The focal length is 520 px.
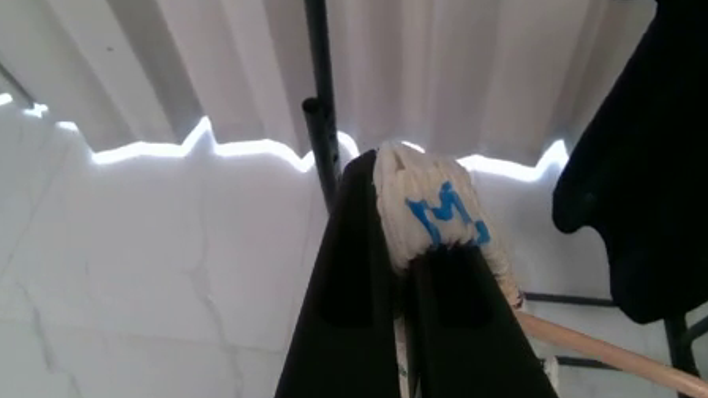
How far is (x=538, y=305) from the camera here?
1215 millimetres

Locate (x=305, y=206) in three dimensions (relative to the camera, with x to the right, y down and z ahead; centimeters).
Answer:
(-13.2, 1.7, 136.9)

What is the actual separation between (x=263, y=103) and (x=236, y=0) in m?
0.34

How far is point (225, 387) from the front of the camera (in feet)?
3.75

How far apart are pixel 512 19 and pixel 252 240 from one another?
0.80 metres

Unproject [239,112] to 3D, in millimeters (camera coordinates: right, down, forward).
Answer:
(-325, -244, 1426)

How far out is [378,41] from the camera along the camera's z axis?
1.13 m

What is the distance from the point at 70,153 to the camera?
1.44 metres

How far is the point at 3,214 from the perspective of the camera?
135.0 centimetres

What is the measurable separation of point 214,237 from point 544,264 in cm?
83.1

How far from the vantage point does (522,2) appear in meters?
0.95

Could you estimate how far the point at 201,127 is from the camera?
1484 millimetres

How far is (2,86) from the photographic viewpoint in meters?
1.48

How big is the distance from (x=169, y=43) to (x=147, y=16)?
9.8 cm

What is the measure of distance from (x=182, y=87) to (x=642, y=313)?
1196 millimetres

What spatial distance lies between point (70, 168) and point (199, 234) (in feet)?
1.47

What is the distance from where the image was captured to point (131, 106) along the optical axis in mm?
1392

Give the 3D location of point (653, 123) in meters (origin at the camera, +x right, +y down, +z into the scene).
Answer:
(0.381, -0.096, 0.659)
